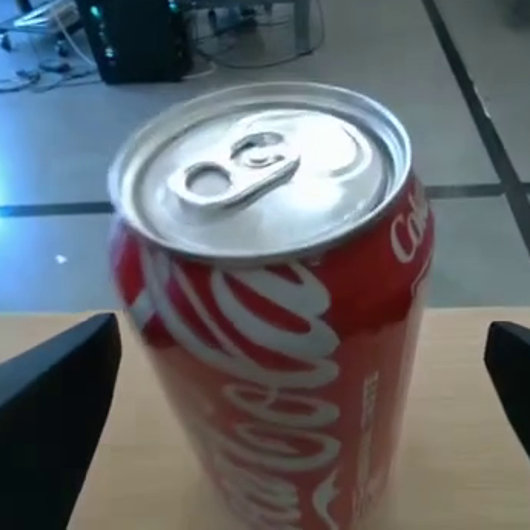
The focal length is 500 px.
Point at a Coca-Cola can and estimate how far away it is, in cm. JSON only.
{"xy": [274, 235], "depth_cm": 8.0}
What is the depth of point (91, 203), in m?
2.051
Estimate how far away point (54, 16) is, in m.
3.196
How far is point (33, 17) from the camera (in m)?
3.245
